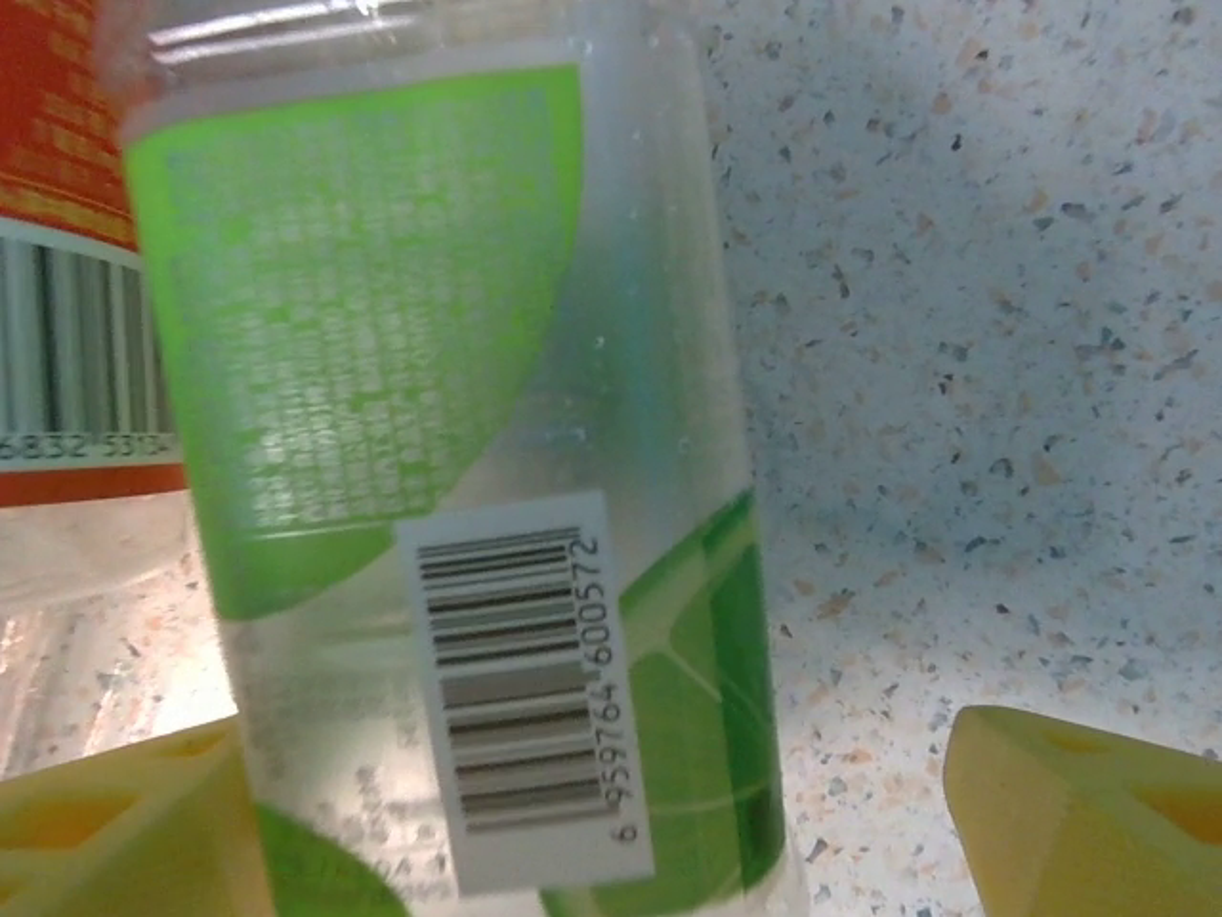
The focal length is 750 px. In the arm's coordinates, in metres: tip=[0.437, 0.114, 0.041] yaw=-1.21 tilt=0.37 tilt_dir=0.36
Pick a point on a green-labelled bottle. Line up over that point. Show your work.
Green-labelled bottle: at (478, 383)
Going straight down, the gripper lands at: (624, 743)
Error right in the image ~ -0.011 m
Error up in the image ~ 0.045 m
Image right, in the arm's axes = (cos(yaw), sin(yaw)) = (cos(-1.21), sin(-1.21)) = (0.353, -0.936)
Image up, in the arm's axes = (-sin(yaw), cos(yaw)) = (0.936, 0.353)
Move = error right * image right + error up * image up = -0.011 * (0.353, -0.936) + 0.045 * (0.936, 0.353) = (0.038, 0.026) m
Goal = tip + move = (0.437, 0.114) + (0.038, 0.026) = (0.475, 0.140) m
Length of the move = sqrt(0.038**2 + 0.026**2) = 0.046 m
Lined up already (within 0.02 m)? 0.046 >= 0.02, so no
